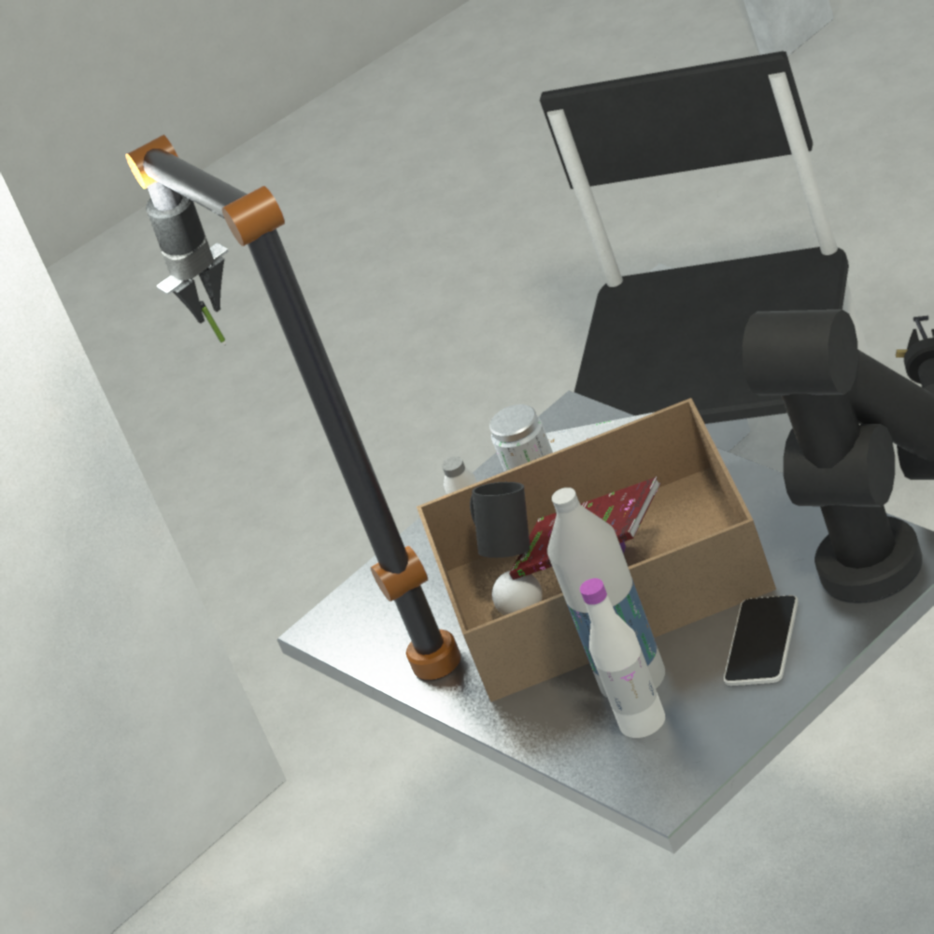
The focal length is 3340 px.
From the lens, the spot at (x=437, y=488) is about 20.5 ft away.
The distance between the lens and the phone at (x=761, y=640) is 14.0 ft.
In this image, the depth of the bottle at (x=621, y=665) is roughly 13.6 ft.
The picture puts the ball at (x=516, y=593) at a depth of 14.5 ft.
The ball at (x=516, y=593) lies at a distance from the mug at (x=500, y=519) of about 0.3 ft.
In camera coordinates, the mug at (x=500, y=519) has a depth of 14.4 ft.
